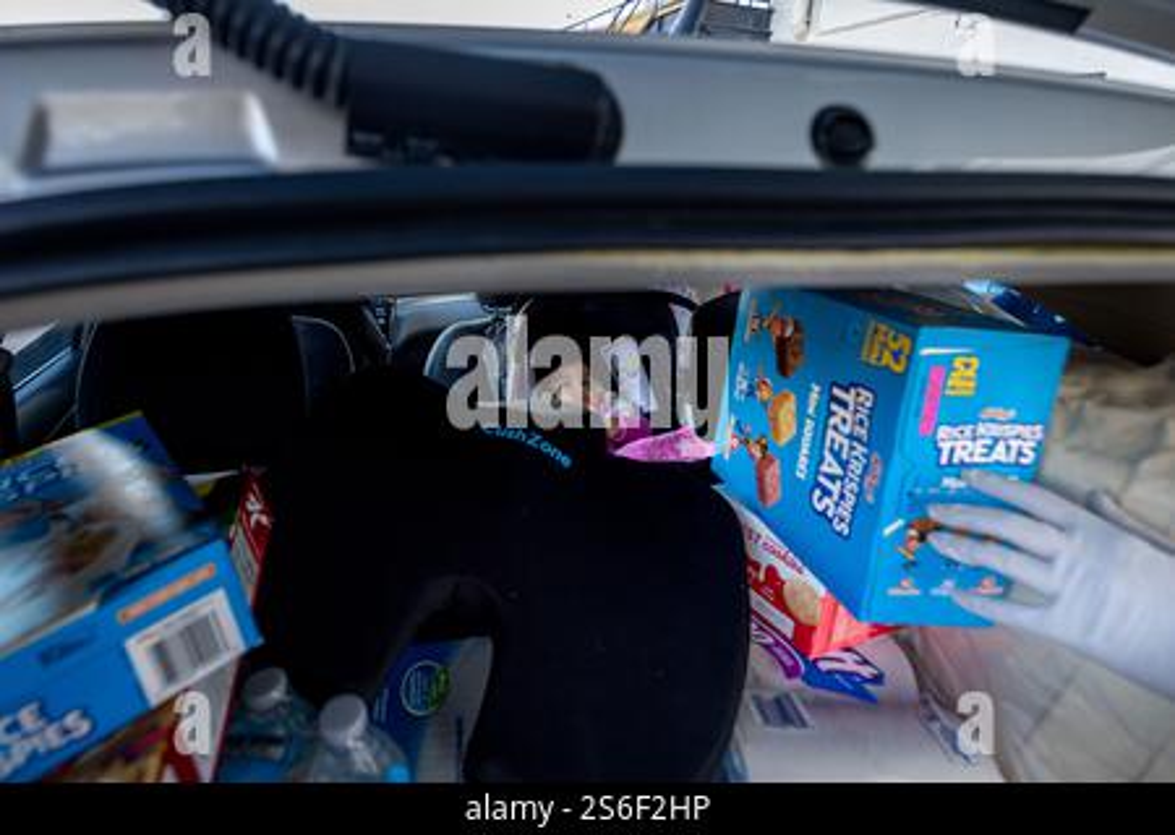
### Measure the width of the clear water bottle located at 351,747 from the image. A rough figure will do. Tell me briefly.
About 2 inches across.

